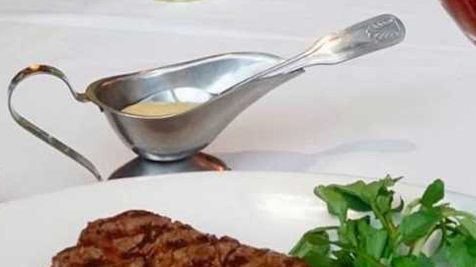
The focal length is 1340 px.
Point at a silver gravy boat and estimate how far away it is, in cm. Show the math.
Pixel: (200, 89)
Edge pixels: (32, 133), (402, 38)
Apparent size = √((402 − 32)² + (133 − 38)²) = 382 px
Real size ≈ 23.3 cm
Depth = focal length × real size ÷ apparent size = 1340 × 23.3 ÷ 382 = 81.7 cm
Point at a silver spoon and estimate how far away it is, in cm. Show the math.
Pixel: (339, 47)
Edge pixels: (224, 91), (402, 24)
Apparent size = √((402 − 224)² + (91 − 24)²) = 190 px
Real size ≈ 11.8 cm
Depth = focal length × real size ÷ apparent size = 1340 × 11.8 ÷ 190 = 83.2 cm
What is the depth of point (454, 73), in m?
0.951
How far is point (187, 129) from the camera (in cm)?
77.6
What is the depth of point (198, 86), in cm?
84.9
